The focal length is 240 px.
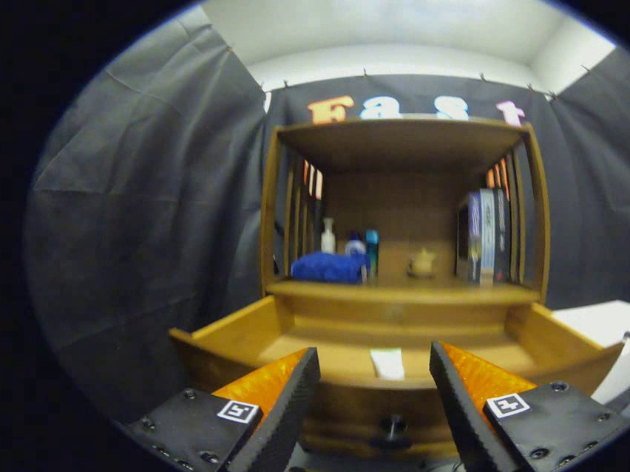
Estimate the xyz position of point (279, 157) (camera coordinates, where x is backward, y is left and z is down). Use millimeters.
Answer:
(-555, 94, -214)

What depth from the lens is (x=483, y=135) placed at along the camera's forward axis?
41.0cm

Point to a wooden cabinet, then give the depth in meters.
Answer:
(404, 197), 0.773 meters

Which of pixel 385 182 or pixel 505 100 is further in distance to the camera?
pixel 505 100

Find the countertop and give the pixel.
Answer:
(404, 289)

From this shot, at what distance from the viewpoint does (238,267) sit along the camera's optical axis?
4.238ft

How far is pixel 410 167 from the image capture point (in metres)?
0.710

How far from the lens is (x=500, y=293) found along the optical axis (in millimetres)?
359

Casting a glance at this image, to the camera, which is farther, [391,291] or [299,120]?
[299,120]

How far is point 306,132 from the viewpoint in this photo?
1.758ft

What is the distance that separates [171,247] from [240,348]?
70.3 centimetres

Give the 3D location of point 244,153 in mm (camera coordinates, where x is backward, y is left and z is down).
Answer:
(-1400, 466, -587)

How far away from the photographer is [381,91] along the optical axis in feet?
4.508

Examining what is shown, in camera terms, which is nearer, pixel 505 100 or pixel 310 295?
pixel 310 295

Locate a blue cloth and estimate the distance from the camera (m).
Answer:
[330,267], 0.583 m

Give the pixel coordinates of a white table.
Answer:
[622,330]

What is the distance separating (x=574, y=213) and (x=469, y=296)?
50.82 inches

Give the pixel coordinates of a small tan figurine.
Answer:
(422, 262)

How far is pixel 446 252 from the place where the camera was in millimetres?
712

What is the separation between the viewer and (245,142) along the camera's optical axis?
1409 mm

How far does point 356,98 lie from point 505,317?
1.710 metres

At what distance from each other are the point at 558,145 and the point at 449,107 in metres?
0.808
